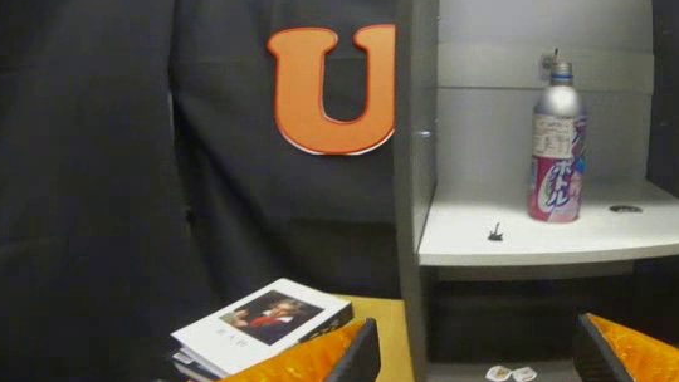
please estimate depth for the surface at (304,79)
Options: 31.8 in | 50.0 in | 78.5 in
31.8 in
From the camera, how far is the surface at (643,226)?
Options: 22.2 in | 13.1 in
13.1 in
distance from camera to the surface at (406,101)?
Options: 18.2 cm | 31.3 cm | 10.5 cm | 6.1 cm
31.3 cm
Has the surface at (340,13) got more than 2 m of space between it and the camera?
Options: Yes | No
No
